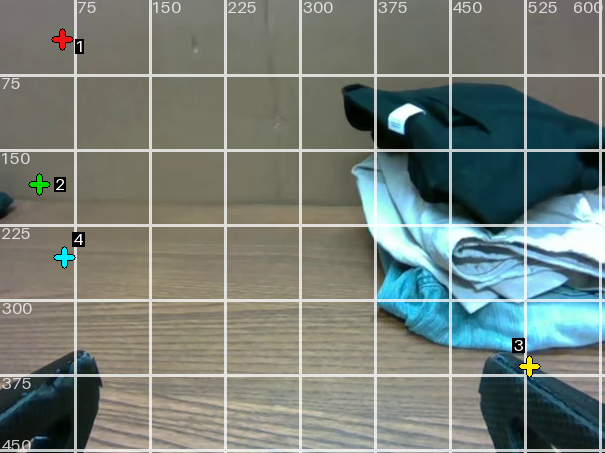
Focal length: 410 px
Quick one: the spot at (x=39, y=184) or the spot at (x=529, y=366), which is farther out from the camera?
The spot at (x=39, y=184)
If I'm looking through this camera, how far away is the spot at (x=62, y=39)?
0.553 meters
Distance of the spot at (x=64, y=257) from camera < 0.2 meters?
No
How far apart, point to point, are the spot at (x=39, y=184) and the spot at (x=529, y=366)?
0.788 meters
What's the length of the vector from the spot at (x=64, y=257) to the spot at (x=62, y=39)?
0.304 meters
